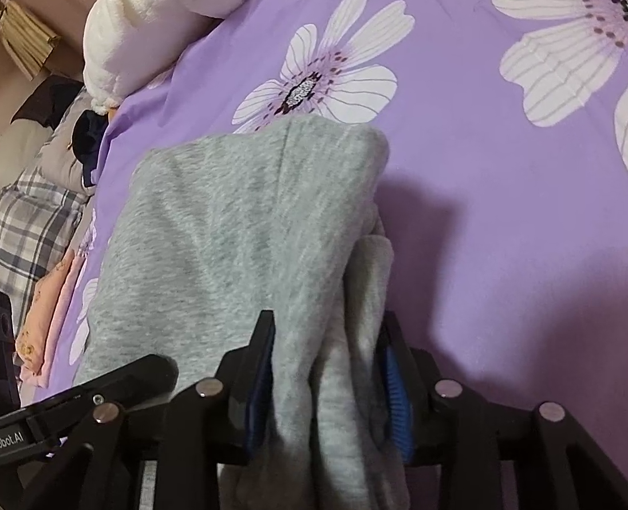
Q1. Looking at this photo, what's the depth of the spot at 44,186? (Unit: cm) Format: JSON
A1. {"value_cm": 86.6}

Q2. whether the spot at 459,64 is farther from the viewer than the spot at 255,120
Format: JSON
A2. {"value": false}

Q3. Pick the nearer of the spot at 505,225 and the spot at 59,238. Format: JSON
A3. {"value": "spot at 505,225"}

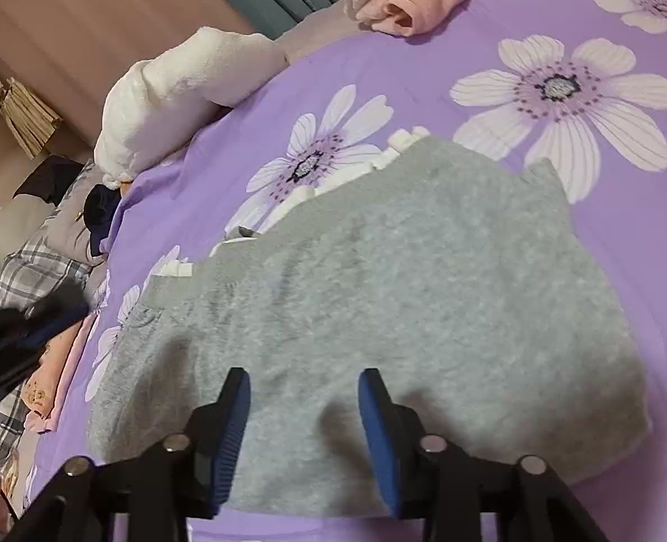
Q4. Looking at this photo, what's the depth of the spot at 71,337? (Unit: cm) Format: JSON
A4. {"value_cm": 52.3}

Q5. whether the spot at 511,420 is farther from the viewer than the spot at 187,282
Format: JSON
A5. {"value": false}

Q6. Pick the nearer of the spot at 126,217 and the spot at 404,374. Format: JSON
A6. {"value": "spot at 404,374"}

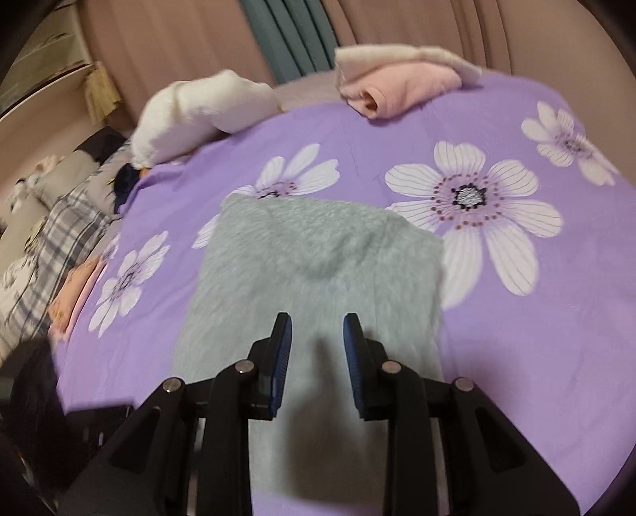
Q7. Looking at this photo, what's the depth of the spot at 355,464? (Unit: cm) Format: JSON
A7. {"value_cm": 8.9}

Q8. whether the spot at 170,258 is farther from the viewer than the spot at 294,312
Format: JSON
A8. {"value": true}

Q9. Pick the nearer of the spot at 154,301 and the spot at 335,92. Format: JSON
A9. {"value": "spot at 154,301"}

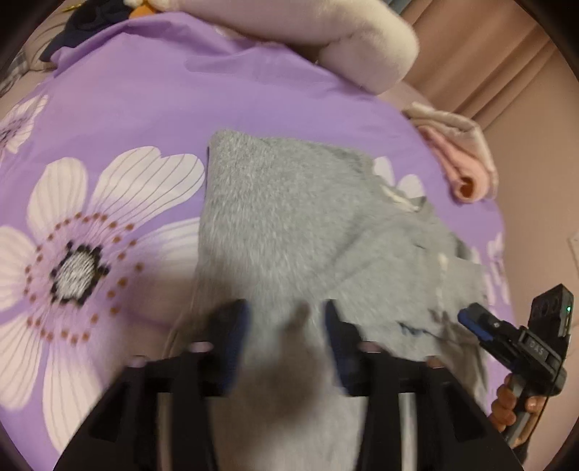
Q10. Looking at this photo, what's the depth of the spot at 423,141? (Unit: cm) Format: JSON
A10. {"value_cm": 37.5}

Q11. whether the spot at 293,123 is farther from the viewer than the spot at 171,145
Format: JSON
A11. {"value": true}

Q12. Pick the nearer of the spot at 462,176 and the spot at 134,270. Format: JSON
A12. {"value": "spot at 134,270"}

